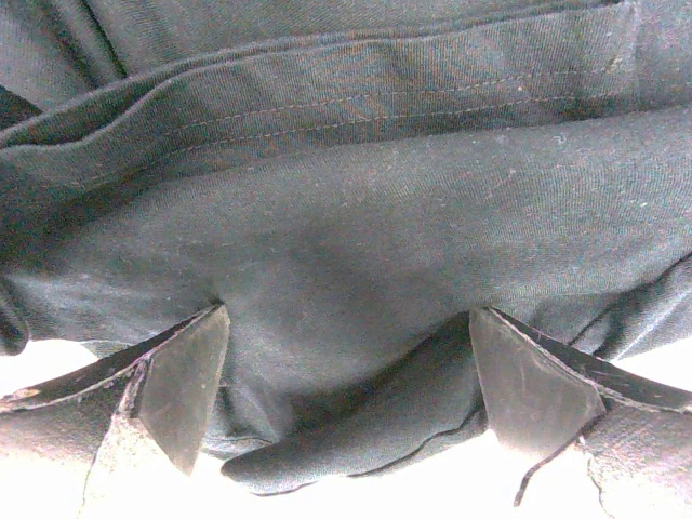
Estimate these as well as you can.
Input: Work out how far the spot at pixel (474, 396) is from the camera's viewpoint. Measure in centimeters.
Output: 14.4 cm
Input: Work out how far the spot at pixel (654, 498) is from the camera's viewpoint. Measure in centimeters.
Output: 6.2 cm
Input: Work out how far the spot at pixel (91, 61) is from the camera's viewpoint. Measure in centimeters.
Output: 11.1 cm
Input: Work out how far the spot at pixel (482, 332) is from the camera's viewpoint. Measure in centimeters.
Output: 13.2 cm
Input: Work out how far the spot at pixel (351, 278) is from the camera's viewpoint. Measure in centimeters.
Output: 13.1 cm
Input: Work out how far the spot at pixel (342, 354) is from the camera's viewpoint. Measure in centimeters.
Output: 14.4 cm
